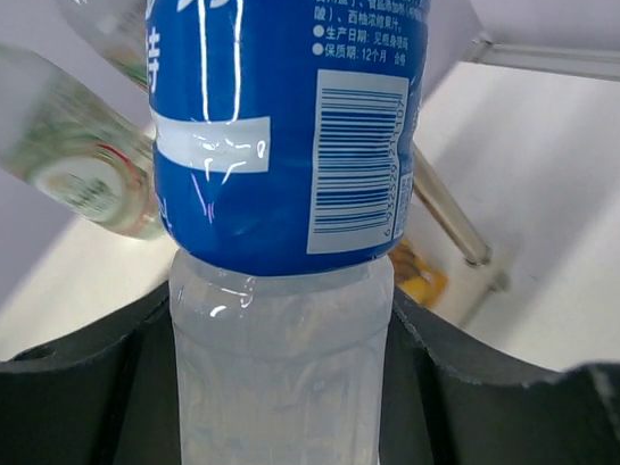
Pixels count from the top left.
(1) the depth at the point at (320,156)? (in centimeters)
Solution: 7.8
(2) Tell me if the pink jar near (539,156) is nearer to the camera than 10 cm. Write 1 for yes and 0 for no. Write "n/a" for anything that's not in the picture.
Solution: n/a
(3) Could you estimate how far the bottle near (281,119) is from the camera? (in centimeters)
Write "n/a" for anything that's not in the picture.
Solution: 7.5
